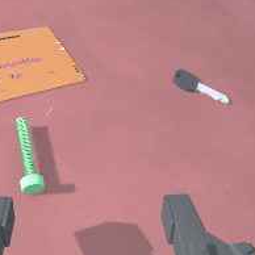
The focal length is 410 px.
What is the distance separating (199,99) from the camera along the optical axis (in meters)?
0.296

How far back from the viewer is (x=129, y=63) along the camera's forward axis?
0.292 m

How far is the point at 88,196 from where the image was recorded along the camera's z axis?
8.34 inches

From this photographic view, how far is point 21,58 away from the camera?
25.5 centimetres

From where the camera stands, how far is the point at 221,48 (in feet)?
1.147

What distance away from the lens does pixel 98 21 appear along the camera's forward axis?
0.310 m
